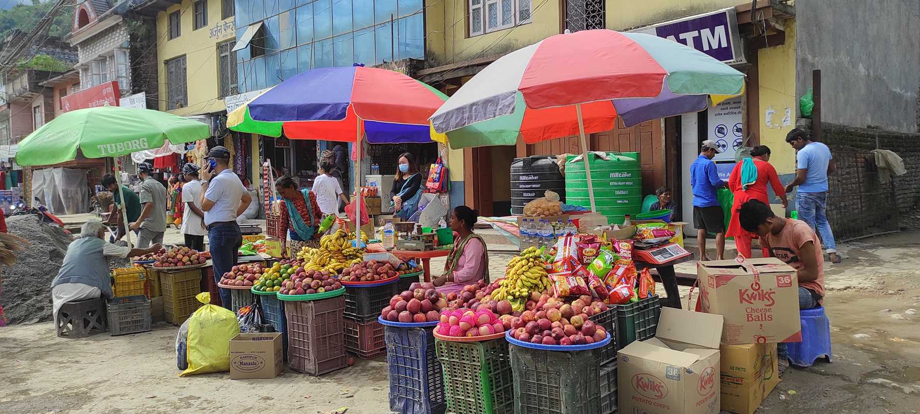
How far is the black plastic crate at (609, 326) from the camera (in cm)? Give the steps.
Opposite edges: (601, 311), (614, 361)
True span ≈ 31.2 cm
Span in pixels = sqrt((614 - 601)^2 + (361 - 311)^2) = 52 px
Focal length ≈ 600 px
Distance from the camera = focal length * true span / span in pixels = 600 * 31.2 / 52 = 360.0 cm
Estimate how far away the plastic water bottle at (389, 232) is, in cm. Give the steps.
Opposite edges: (389, 219), (389, 249)
True span ≈ 30.7 cm
Span in pixels = 249 - 219 = 30 px
Distance from the camera = focal length * true span / span in pixels = 600 * 30.7 / 30 = 614.0 cm
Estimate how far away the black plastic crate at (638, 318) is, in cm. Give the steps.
Opposite edges: (657, 296), (619, 349)
True span ≈ 41.4 cm
Span in pixels = sqrt((657 - 619)^2 + (349 - 296)^2) = 65 px
Distance from the camera = focal length * true span / span in pixels = 600 * 41.4 / 65 = 382.2 cm
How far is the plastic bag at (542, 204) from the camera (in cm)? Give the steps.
Opposite edges: (524, 206), (562, 203)
True span ≈ 36.4 cm
Span in pixels = sqrt((562 - 524)^2 + (206 - 203)^2) = 38 px
Distance from the camera = focal length * true span / span in pixels = 600 * 36.4 / 38 = 574.7 cm
